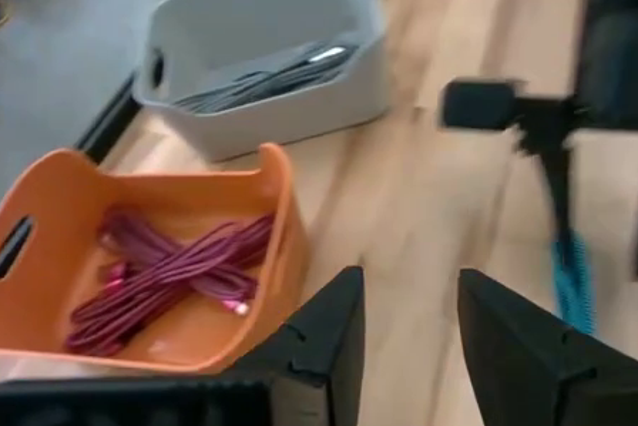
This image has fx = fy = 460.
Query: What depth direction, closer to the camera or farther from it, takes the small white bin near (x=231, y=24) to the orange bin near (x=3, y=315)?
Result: Closer.
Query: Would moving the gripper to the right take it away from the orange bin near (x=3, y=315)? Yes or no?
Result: Yes.
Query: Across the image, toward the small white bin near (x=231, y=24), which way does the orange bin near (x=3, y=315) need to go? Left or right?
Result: Right.
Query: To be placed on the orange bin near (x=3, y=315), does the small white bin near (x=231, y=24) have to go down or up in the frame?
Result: Down.
